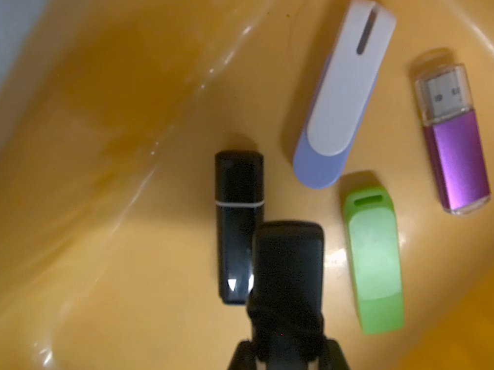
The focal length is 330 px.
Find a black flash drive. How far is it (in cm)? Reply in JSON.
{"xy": [241, 199], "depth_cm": 11.8}
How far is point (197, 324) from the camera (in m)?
0.142
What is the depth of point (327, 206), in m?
0.129
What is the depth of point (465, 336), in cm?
12.9
